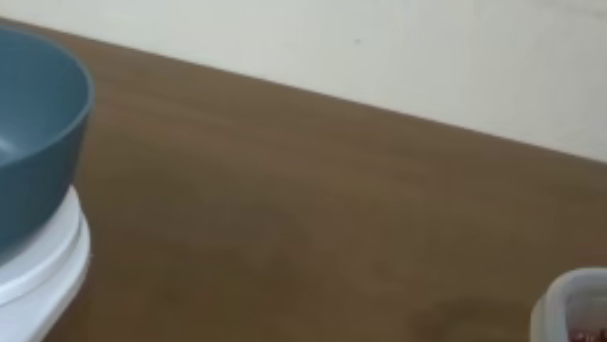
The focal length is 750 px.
range to the spot at pixel (467, 63):
23.8 inches
range to the spot at pixel (319, 79):
24.9 inches
range to the spot at pixel (575, 320):
12.6 inches
range to the spot at pixel (153, 253):
16.0 inches
